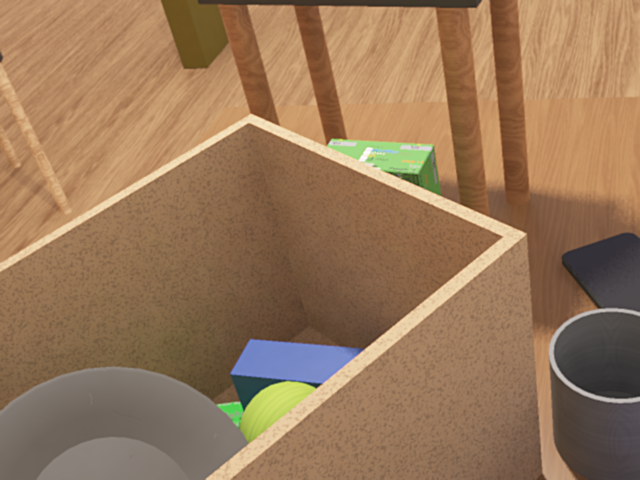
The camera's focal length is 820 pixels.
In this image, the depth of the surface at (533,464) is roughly 0.571 metres.
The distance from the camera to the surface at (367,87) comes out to 2.366 metres.
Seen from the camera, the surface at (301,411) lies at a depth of 0.387 metres.
